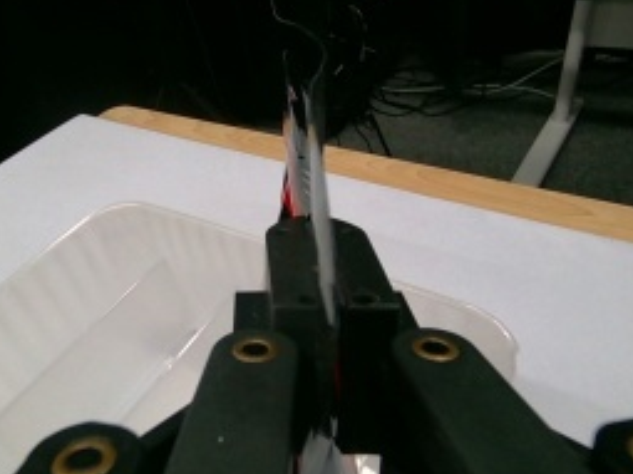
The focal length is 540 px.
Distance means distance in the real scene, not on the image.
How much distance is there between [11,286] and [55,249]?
0.030 m

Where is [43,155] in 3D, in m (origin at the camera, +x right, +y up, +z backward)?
(-0.282, 0.085, -0.529)

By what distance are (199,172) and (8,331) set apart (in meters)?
0.245

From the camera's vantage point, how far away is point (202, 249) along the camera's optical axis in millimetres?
295

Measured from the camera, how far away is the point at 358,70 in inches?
69.07

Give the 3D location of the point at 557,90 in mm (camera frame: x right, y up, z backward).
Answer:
(734, 452, -1719)

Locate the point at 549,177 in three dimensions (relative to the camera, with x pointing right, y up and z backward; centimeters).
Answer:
(59.5, 15.5, -144.5)

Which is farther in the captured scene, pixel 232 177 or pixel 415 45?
pixel 415 45

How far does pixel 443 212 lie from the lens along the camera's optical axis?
0.408 m

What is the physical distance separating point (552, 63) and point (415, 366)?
1.976m

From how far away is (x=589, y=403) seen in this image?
0.289 metres

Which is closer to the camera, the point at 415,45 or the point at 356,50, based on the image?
the point at 356,50

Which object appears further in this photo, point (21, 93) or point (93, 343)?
point (21, 93)

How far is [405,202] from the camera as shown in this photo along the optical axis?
420 mm

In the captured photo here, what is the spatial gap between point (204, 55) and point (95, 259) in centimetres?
132.9

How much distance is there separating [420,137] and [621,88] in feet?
2.066

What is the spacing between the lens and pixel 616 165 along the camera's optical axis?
1.453m

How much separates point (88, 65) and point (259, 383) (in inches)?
51.83

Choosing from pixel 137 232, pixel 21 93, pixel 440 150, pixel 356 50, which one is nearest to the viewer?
pixel 137 232

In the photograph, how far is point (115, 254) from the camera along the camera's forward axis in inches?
12.15

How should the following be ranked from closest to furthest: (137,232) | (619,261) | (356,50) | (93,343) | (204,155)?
(93,343), (137,232), (619,261), (204,155), (356,50)

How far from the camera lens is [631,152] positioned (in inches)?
58.51

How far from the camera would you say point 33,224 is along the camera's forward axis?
44.7 centimetres
